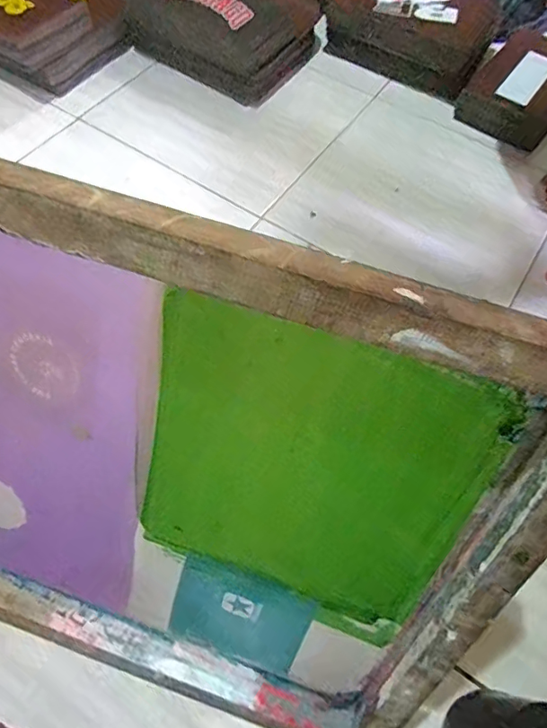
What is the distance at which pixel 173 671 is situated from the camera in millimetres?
481

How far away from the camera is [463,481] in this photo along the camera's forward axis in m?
0.319

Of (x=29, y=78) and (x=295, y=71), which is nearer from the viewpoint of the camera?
(x=29, y=78)

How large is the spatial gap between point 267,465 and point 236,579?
0.145m

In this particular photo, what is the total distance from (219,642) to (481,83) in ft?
3.302

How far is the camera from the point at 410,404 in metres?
0.301

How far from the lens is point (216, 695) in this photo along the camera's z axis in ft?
1.546

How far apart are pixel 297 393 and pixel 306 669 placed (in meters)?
0.462

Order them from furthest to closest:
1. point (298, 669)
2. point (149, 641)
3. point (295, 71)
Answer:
point (295, 71) > point (298, 669) > point (149, 641)

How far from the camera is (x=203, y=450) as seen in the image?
1.191ft

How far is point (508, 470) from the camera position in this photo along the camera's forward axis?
304 mm

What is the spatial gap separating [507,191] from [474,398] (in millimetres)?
704

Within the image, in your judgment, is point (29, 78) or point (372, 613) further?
point (29, 78)

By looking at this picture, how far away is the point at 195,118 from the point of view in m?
0.888

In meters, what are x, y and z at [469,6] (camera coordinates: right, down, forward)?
(0.358, -0.654, 0.907)

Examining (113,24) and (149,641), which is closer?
(149,641)

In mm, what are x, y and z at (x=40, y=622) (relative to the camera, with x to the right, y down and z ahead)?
(-228, 253, 490)

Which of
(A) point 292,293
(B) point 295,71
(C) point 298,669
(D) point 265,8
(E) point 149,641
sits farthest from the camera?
(B) point 295,71

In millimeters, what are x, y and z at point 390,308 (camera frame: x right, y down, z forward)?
(54, -26, 234)

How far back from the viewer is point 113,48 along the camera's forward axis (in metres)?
0.917

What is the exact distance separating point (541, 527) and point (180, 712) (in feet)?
1.395

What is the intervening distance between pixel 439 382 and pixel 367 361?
4.3 centimetres

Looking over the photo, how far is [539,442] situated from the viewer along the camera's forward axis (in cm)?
28.7
